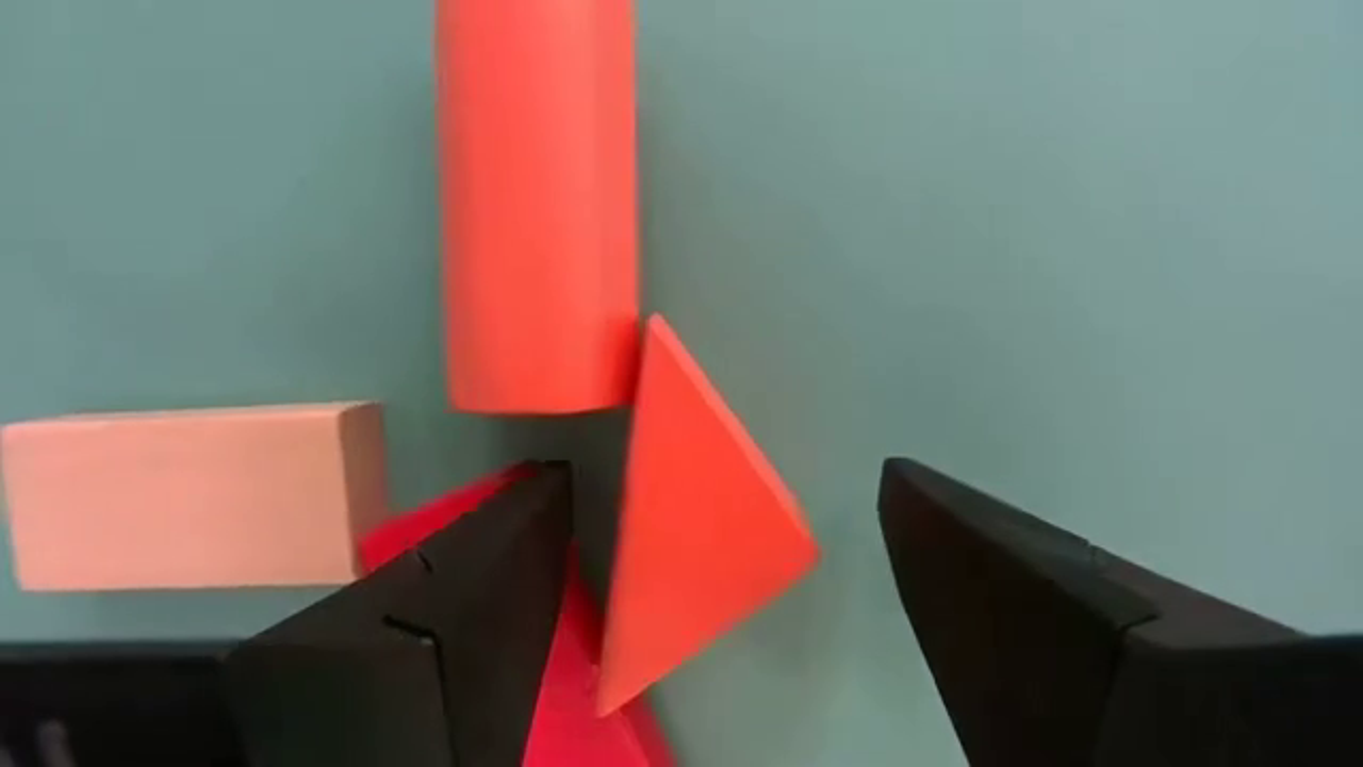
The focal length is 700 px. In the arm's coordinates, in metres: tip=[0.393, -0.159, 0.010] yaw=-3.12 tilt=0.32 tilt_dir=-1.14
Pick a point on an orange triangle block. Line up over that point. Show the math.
Orange triangle block: pixel (693, 512)
Where the gripper would land: (744, 496)
Error right in the image: about -0.007 m
Error up in the image: about 0.000 m
Image right, in the arm's axes = (cos(yaw), sin(yaw)) = (cos(-3.12), sin(-3.12)) = (-1.000, -0.022)
Image up, in the arm's axes = (-sin(yaw), cos(yaw)) = (0.022, -1.000)
Move = error right * image right + error up * image up = -0.007 * (-1.000, -0.022) + 0.000 * (0.022, -1.000) = (0.007, 0.000) m
Goal = tip + move = (0.393, -0.159) + (0.007, 0.000) = (0.400, -0.159) m
Distance to move = sqrt(0.007^2 + 0.000^2) = 0.007 m
Lined up before the move (within 0.02 m)? 0.007 < 0.02, so yes
